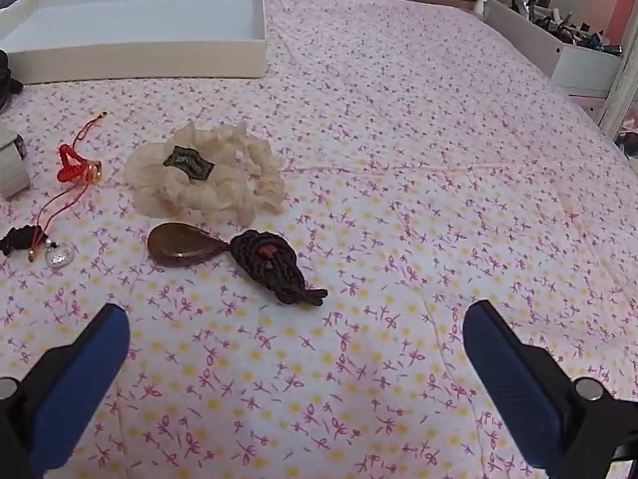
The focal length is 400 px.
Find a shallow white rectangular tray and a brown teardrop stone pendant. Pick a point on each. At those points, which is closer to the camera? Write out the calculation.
Shallow white rectangular tray: at (136, 61), depth ≈ 30.1 cm
Brown teardrop stone pendant: at (182, 245), depth ≈ 18.7 cm
Depths: 18.7 < 30.1
Answer: brown teardrop stone pendant
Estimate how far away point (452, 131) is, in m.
0.294
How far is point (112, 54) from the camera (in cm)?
29.4
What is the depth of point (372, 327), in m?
0.167
